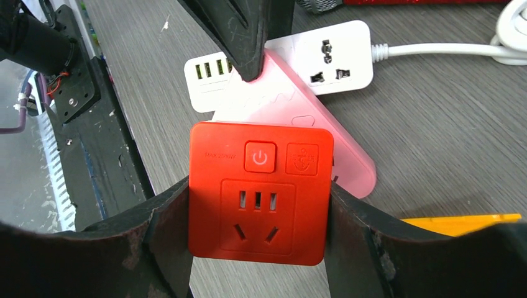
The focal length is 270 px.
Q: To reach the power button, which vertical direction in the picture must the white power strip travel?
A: Down
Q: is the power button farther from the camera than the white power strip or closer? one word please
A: Closer
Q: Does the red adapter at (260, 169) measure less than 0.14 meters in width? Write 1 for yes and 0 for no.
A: 1
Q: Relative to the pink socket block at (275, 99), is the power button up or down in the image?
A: Down
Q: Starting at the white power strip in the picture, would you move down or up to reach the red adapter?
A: Down
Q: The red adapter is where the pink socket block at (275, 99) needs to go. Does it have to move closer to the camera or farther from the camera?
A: Closer
